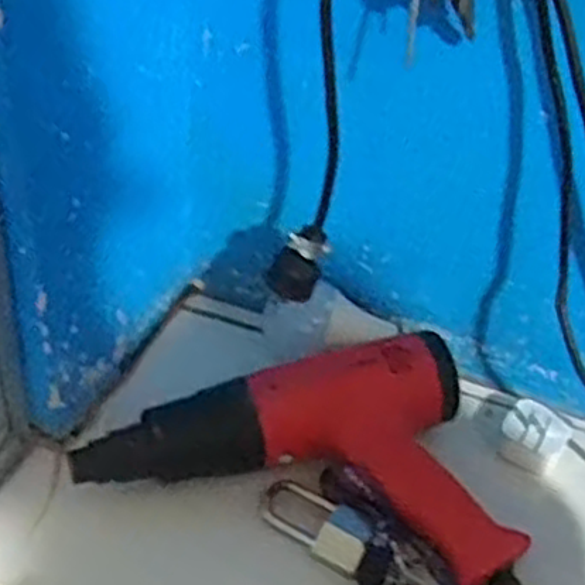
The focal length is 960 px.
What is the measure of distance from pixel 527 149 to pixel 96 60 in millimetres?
286

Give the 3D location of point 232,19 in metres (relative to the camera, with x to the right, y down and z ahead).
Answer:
(-0.041, -0.187, 0.660)

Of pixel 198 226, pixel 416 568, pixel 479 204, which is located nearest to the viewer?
pixel 416 568

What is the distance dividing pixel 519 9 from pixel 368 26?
0.10 m

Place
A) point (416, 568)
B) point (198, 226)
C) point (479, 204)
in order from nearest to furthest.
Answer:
point (416, 568), point (479, 204), point (198, 226)

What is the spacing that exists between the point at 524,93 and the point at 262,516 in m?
0.33

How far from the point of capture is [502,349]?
0.74 m

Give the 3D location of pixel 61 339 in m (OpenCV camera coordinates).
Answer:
(-0.155, 0.032, 0.657)

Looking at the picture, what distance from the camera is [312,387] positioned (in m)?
0.66

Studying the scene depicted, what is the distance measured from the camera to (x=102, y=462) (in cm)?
64.4

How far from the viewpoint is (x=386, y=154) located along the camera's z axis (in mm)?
690

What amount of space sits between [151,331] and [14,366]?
155 mm

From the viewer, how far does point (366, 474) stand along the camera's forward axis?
2.100ft

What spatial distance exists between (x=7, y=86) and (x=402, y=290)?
33.7 centimetres

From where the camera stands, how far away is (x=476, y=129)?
0.65m

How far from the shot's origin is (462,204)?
68.9cm

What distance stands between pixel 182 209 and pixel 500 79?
0.890 feet

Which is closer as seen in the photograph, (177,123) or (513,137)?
(513,137)

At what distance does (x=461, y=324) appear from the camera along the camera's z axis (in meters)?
0.74

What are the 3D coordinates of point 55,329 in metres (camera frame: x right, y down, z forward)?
(-0.157, 0.025, 0.647)

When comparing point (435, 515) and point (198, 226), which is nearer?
point (435, 515)

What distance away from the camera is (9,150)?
55.7cm
